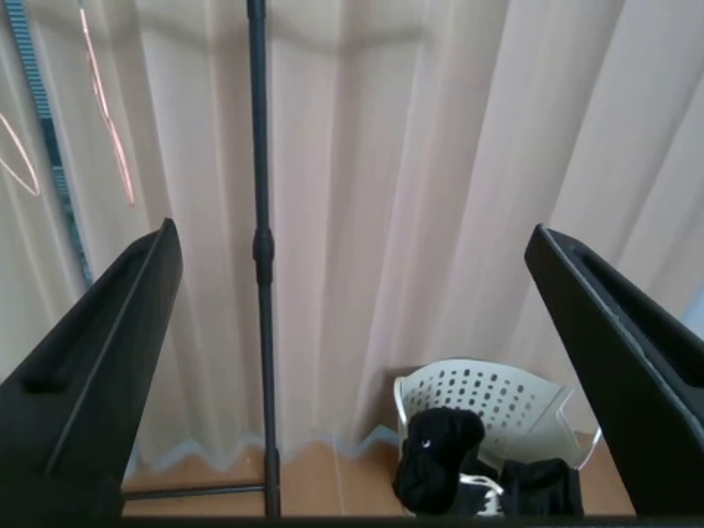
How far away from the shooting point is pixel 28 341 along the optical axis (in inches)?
40.00

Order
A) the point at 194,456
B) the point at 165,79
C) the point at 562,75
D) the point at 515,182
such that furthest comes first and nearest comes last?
the point at 194,456, the point at 515,182, the point at 562,75, the point at 165,79

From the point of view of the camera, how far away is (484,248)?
105.5 cm

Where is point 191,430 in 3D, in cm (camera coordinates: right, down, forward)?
(-44.4, 45.9, 128.8)

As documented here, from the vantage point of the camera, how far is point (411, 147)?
0.876m

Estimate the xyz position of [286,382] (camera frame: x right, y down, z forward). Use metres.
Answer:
(-0.164, 0.292, 1.177)

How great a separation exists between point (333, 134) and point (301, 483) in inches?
36.99

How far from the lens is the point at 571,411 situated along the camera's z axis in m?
1.231

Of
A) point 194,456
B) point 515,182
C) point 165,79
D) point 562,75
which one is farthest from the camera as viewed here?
point 194,456

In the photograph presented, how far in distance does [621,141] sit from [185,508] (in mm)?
1303

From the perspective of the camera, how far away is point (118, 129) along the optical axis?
79.2cm

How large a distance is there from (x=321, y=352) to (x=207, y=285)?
0.379m

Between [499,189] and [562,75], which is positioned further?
[499,189]

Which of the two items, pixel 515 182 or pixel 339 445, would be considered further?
pixel 339 445

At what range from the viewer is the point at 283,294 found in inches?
40.25

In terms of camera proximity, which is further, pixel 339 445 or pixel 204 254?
pixel 339 445

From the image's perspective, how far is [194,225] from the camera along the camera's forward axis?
90.8cm

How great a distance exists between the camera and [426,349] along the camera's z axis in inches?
48.34

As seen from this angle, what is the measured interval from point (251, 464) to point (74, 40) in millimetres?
1111

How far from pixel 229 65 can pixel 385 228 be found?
41.4 cm

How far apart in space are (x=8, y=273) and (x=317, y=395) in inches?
31.60

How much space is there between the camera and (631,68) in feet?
2.804

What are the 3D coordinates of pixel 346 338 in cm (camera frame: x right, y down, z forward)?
(-1.5, 18.0, 116.9)
